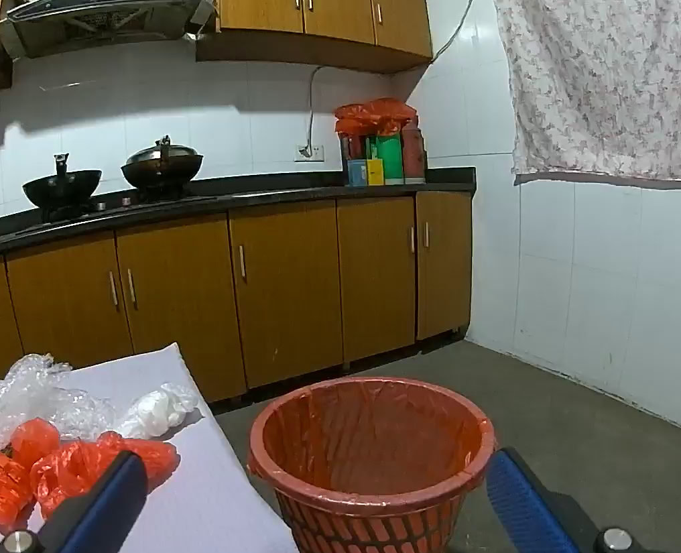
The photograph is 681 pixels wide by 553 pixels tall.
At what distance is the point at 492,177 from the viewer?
70.73 inches

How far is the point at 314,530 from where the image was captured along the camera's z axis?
36.4 centimetres

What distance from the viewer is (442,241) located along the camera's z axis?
184.5 centimetres

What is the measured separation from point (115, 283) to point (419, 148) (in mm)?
1607

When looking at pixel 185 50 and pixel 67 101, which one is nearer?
pixel 67 101

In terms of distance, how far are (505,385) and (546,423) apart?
31.6cm

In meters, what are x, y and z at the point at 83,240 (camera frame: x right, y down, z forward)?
(-0.786, -0.139, 1.091)

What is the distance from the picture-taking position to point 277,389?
1.558m

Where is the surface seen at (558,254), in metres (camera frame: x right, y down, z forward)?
(0.909, -0.120, 1.554)

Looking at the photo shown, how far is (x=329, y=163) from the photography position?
2.139 m

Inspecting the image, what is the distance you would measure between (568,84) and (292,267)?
4.489ft

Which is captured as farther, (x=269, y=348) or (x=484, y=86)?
(x=484, y=86)

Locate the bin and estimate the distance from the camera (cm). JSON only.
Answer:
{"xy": [368, 459], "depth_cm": 56.5}

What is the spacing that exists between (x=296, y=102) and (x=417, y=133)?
641 mm

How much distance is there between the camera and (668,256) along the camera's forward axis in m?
1.130

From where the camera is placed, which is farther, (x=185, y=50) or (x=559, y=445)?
(x=185, y=50)

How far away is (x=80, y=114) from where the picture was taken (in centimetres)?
146.2

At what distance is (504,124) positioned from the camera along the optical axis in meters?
1.690
